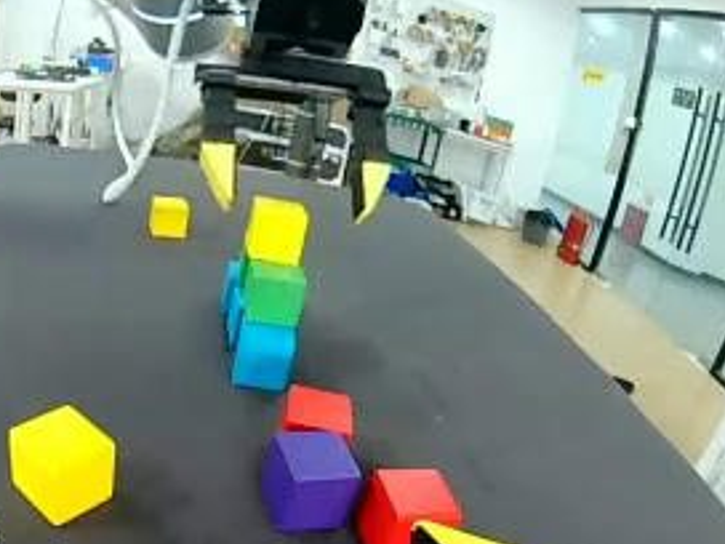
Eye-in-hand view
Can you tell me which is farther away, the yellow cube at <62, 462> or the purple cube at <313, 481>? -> the purple cube
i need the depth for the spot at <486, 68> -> 16.0 feet
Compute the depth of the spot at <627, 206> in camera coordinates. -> 14.4 feet
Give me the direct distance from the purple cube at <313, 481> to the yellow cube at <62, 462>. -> 0.3 feet
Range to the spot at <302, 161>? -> 9.4 feet
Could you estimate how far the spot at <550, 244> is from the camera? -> 16.6 feet
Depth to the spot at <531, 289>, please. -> 12.0 feet
